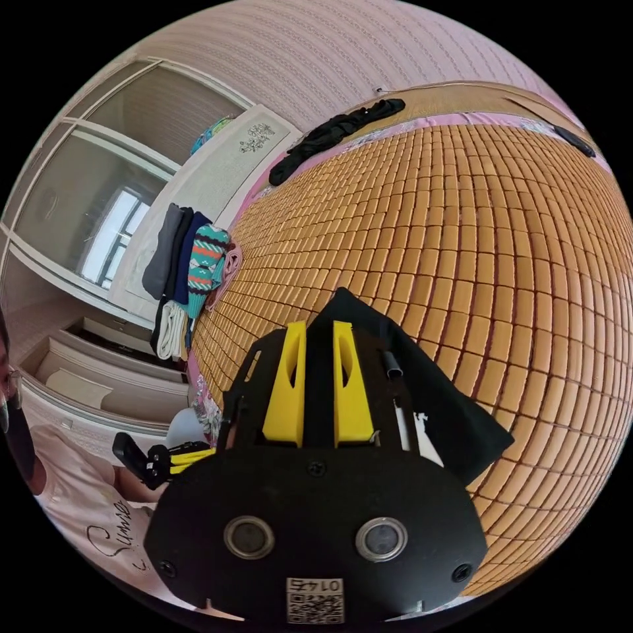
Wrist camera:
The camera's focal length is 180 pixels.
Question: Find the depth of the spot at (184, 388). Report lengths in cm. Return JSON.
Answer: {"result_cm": 214.5}

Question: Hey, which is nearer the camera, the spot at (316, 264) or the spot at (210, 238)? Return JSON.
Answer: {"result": "spot at (316, 264)"}

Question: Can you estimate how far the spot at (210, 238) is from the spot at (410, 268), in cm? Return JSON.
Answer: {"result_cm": 56.7}

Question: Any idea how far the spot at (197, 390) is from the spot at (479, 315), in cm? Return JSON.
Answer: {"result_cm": 70.1}

